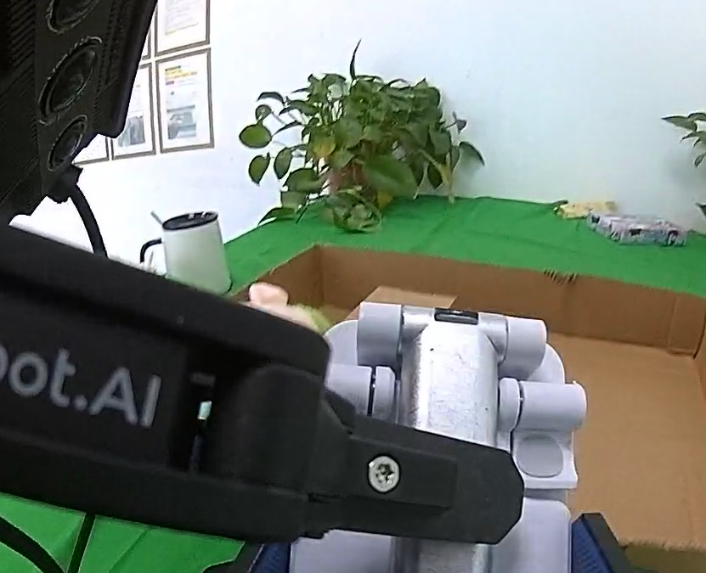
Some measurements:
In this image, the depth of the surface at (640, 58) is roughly 1.00 m.
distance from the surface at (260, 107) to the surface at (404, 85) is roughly 0.35 m
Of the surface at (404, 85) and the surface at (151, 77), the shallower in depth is the surface at (404, 85).
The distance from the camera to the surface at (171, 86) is 1.53 m.
